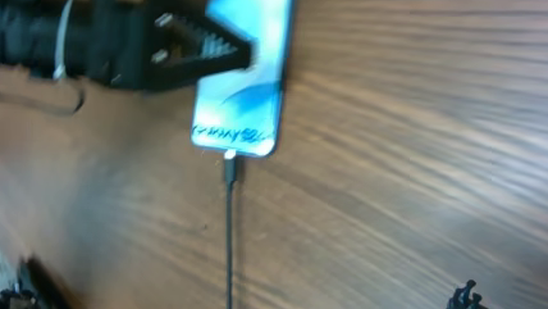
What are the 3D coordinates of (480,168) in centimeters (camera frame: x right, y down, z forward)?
(11.6, 0.8, 24.3)

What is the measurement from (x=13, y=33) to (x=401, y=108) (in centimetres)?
24.8

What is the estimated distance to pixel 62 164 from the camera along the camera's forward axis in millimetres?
548

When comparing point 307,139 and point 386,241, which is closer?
point 386,241

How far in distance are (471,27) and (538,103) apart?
5.6 centimetres

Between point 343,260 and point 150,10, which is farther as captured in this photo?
point 343,260

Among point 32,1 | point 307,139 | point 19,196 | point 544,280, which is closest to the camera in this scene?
point 544,280

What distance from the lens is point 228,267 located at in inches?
14.00

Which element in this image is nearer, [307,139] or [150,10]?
[150,10]

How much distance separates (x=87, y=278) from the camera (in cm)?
49.8

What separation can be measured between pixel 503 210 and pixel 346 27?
155 mm

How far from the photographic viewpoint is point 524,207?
230 mm

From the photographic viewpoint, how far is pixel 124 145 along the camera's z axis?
458 millimetres

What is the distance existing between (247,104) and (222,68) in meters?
0.072

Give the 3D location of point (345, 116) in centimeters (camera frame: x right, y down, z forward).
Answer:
(4.9, -2.7, 29.6)

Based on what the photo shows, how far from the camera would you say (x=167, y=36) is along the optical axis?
0.813ft

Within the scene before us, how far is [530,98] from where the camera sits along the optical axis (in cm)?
23.1

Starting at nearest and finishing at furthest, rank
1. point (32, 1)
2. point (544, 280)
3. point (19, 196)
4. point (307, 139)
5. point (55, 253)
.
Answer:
point (544, 280)
point (32, 1)
point (307, 139)
point (55, 253)
point (19, 196)

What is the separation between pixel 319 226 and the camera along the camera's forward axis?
0.304 metres

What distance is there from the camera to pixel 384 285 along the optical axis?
0.274m

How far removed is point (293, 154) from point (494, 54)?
0.145 meters

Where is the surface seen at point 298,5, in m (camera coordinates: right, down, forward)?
(0.018, -0.114, 0.323)

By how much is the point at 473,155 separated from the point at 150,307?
0.337 metres
